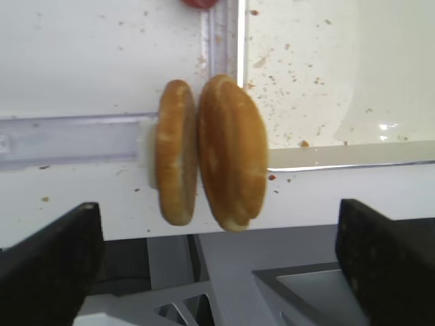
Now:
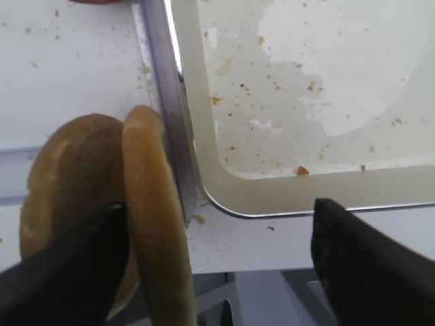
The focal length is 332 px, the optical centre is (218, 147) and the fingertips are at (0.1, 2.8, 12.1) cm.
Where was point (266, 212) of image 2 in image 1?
[283, 167]
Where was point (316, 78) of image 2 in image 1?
[320, 75]
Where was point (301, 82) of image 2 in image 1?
[310, 77]
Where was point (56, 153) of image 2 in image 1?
[178, 92]
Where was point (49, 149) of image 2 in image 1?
[172, 90]
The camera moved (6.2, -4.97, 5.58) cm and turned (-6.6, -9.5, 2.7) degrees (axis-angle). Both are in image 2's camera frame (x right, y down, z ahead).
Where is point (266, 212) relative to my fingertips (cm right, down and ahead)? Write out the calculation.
Same point in image 1: (283, 167)
Lens distortion: small
Without the rotation = (283, 167) rotated by (6.6, 9.5, -2.7) degrees = (343, 124)
Shift in y = 124 - 212 = -88 px
Pixels from centre = 124 - 147 = -23 px
Depth = (focal length * move down - pixels from centre * move ahead) / shift = (332 * (-4.97) - (-23) * 5.58) / (-88) = (-1650.04 - (-128.34)) / (-88) = -1521.7 / (-88) = 17.3 cm
Right of the camera = (x - centre x) * depth / focal length = (266 - 218) * 17.3 / 332 = 2.5 cm
Down from the camera = (y - centre y) * depth / focal length = (212 - 147) * 17.3 / 332 = 3.4 cm
From the fingertips = (right, down, depth) - fingertips = (2.5, 3.4, 17.3) - (0.1, 2.8, 12.1) = (2.4, 0.6, 5.2) cm
Would the fingertips close on that exact spot? no
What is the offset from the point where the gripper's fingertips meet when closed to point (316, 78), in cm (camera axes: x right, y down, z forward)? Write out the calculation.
Same point in image 1: (320, 75)
Lens distortion: small
Without the rotation = (320, 75) rotated by (6.6, 9.5, -2.7) degrees = (384, 20)
Shift in x = 384 - 316 = 68 px
Pixels from centre = 384 - 218 = 166 px
Depth = (focal length * move right - pixels from centre * move ahead) / shift = (332 * 6.2 - 166 * 5.58) / 68 = (2058.4 - 926.28) / 68 = 1132.12 / 68 = 16.6 cm
Right of the camera = (x - centre x) * depth / focal length = (316 - 218) * 16.6 / 332 = 4.9 cm
Down from the camera = (y - centre y) * depth / focal length = (78 - 147) * 16.6 / 332 = -3.5 cm
From the fingertips = (right, down, depth) - fingertips = (4.9, -3.5, 16.6) - (0.1, 2.8, 12.1) = (4.8, -6.3, 4.5) cm
Would the fingertips close on that exact spot? no
